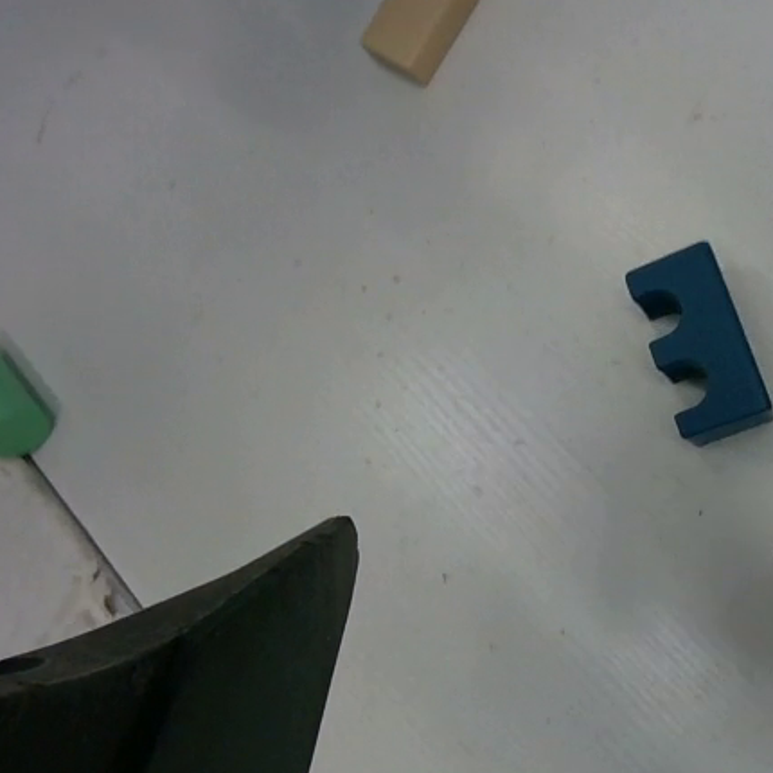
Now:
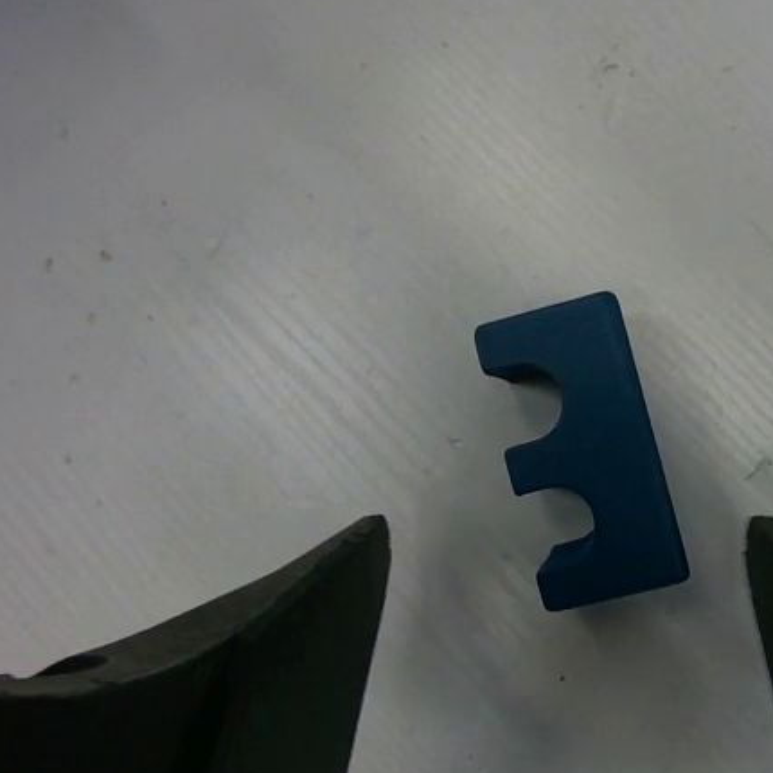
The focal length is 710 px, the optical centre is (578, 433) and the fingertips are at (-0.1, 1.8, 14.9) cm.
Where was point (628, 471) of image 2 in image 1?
[726, 345]
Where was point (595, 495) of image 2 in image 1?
[707, 361]
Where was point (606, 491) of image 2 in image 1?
[714, 359]
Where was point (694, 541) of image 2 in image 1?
out of view
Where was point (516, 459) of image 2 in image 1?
[656, 347]
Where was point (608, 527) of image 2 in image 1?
[716, 381]
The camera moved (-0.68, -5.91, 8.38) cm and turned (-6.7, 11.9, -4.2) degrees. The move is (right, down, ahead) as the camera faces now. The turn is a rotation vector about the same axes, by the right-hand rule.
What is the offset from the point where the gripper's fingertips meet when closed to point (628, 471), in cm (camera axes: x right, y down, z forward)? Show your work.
Match in image 1: (726, 345)
Lens distortion: small
Without the rotation = (726, 345) rotated by (6.7, -11.9, 4.2) degrees = (587, 268)
Shift in y = 268 − 471 = -203 px
Pixels from centre = 268 − 433 = -165 px
Depth = (focal length × move down − pixels from centre × move ahead) / shift = (710 × (-5.91) − (-165) × 8.38) / (-203) = (-4196.1 − (-1382.7)) / (-203) = -2813.4 / (-203) = 13.9 cm
Right of the camera = (x − centre x) × depth / focal length = (628 − 578) × 13.9 / 710 = 1.0 cm
Down from the camera = (y − centre y) × depth / focal length = (471 − 433) × 13.9 / 710 = 0.7 cm
Offset = (right, down, depth) − fingertips = (1.0, 0.7, 13.9) − (-0.1, 1.8, 14.9) = (1.1, -1.1, -1.0) cm
Between the fingers? maybe
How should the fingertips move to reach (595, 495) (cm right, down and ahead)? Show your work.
Match in image 1: (707, 361)
Lens distortion: small
Without the rotation = (707, 361) rotated by (6.7, -11.9, 4.2) degrees = (567, 282)
Shift in y = 282 − 495 = -213 px
Pixels from centre = 282 − 433 = -151 px
Depth = (focal length × move down − pixels from centre × move ahead) / shift = (710 × (-5.91) − (-151) × 8.38) / (-213) = (-4196.1 − (-1265.38)) / (-213) = -2930.72 / (-213) = 13.8 cm
Right of the camera = (x − centre x) × depth / focal length = (595 − 578) × 13.8 / 710 = 0.3 cm
Down from the camera = (y − centre y) × depth / focal length = (495 − 433) × 13.8 / 710 = 1.2 cm
Offset = (right, down, depth) − fingertips = (0.3, 1.2, 13.8) − (-0.1, 1.8, 14.9) = (0.4, -0.6, -1.1) cm
Between the fingers? maybe
